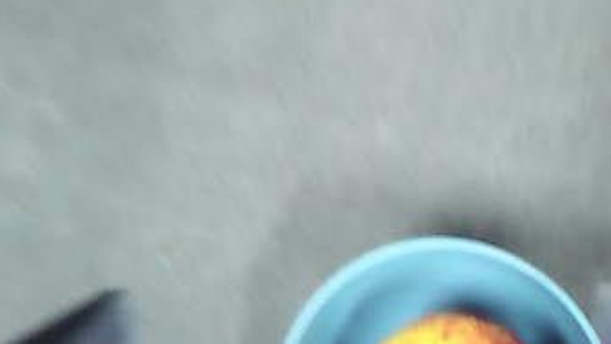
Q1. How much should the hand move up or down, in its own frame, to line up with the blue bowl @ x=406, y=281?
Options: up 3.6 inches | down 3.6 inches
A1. down 3.6 inches

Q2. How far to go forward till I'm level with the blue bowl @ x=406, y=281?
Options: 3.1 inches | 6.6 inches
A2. 6.6 inches

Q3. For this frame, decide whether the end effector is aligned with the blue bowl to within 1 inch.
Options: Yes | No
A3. No

